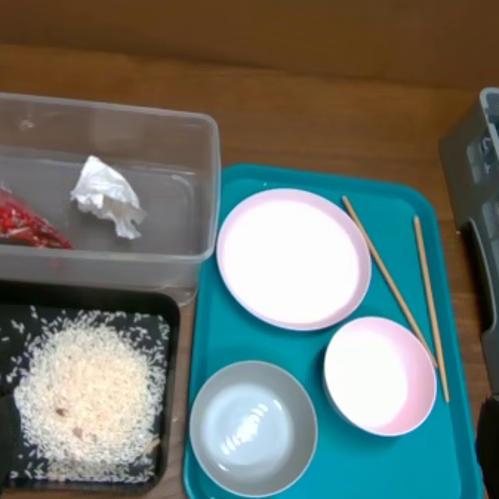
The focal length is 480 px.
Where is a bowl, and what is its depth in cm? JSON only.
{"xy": [253, 422], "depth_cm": 48.5}
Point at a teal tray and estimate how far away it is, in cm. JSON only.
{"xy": [415, 468], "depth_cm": 49.4}
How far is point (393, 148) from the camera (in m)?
0.708
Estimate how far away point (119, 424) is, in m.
0.465
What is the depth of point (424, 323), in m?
0.575
